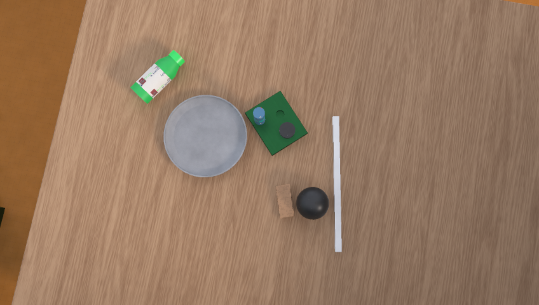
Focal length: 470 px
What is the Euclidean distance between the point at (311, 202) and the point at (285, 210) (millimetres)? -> 64
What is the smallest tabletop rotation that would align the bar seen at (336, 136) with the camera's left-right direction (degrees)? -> 90
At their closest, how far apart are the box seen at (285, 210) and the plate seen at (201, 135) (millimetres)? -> 82
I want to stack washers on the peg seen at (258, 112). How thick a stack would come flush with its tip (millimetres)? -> 62
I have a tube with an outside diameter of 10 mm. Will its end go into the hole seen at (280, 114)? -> yes
